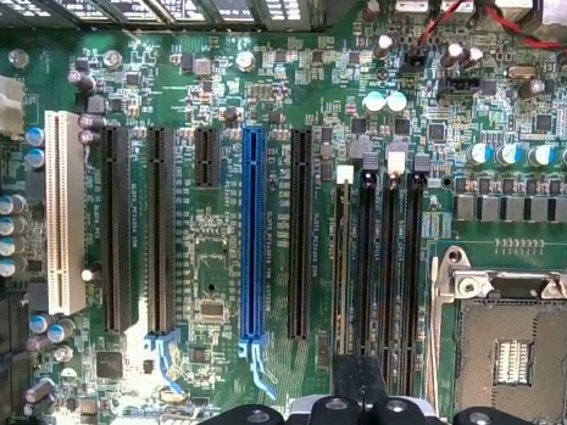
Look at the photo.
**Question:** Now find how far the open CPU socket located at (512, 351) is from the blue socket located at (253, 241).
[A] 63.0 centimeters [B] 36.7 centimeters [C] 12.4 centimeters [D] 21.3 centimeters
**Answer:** [C] 12.4 centimeters

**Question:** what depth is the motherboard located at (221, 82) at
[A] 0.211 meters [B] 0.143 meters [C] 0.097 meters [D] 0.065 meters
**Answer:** [A] 0.211 meters

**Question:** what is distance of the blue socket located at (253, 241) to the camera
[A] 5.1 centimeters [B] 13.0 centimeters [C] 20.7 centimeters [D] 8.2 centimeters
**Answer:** [C] 20.7 centimeters

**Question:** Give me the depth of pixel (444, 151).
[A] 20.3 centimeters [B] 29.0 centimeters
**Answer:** [A] 20.3 centimeters

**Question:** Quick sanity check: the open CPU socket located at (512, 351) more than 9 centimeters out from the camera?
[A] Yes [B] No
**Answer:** [A] Yes

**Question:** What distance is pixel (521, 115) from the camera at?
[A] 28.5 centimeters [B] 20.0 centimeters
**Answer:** [B] 20.0 centimeters

